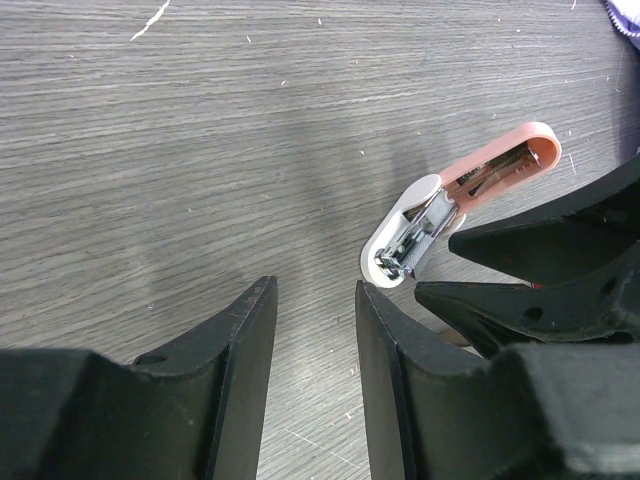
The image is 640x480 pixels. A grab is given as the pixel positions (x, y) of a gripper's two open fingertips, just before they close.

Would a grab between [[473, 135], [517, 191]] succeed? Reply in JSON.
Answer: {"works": true}

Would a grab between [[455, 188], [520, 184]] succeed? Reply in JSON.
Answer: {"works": false, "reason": "blocked"}

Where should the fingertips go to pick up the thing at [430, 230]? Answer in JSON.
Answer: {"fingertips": [[472, 134], [515, 198]]}

